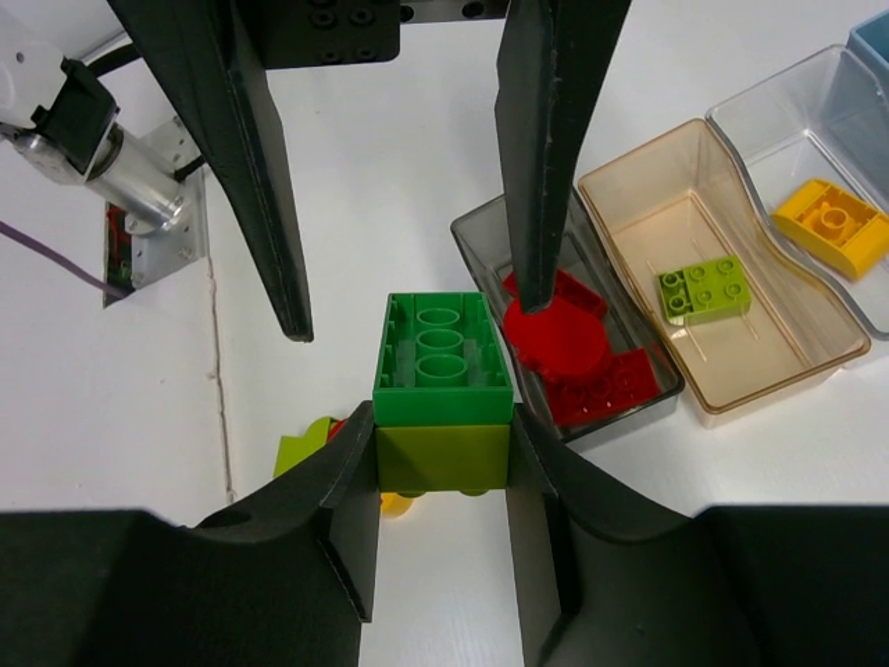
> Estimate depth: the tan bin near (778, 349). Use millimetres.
I'd estimate 321 mm.
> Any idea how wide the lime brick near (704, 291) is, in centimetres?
Around 3.5 cm across.
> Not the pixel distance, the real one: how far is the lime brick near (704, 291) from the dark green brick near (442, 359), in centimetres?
I get 23.9 cm.
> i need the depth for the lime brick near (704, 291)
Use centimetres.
I'd estimate 32.3 cm.
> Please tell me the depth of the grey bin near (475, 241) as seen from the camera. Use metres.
0.371 m from the camera.
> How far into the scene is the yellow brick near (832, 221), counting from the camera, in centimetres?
32.1 cm, roughly.
